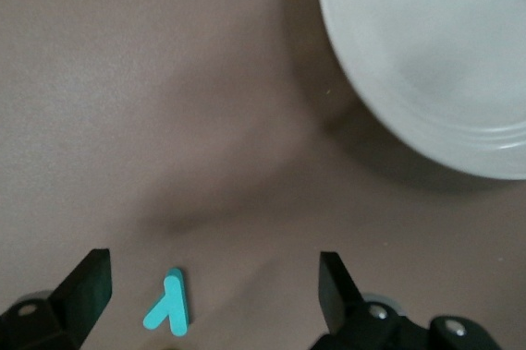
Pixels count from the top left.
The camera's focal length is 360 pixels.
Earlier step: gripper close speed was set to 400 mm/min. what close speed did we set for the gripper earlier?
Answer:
400 mm/min
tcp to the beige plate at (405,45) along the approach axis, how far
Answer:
Something like 0.8 in.
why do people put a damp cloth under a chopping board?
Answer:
It stops the board from sliding around while you cut.
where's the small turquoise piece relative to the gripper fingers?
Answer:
between the two fingers
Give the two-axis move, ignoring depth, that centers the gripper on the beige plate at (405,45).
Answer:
The offset is 3.6 in to the right and 3.9 in up.
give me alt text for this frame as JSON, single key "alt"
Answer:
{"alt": "Wrist camera view of a turquoise piece shaped like a number 1 between black gripper fingers, with part of a white plate at the top right"}
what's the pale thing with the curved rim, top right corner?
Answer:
a white plate or shallow dish
